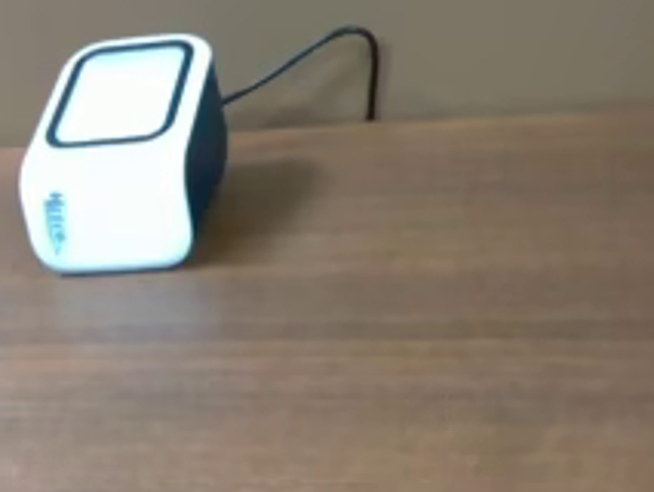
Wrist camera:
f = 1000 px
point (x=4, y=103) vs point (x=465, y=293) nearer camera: Point (x=465, y=293).
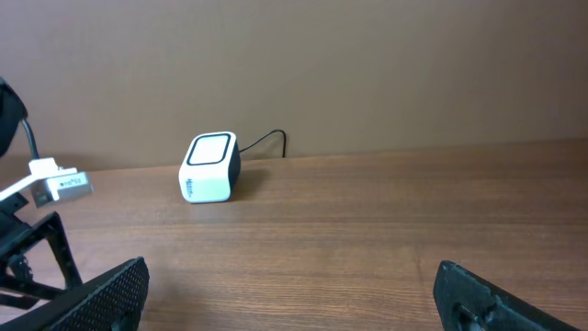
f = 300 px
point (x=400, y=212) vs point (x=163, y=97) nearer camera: Point (x=400, y=212).
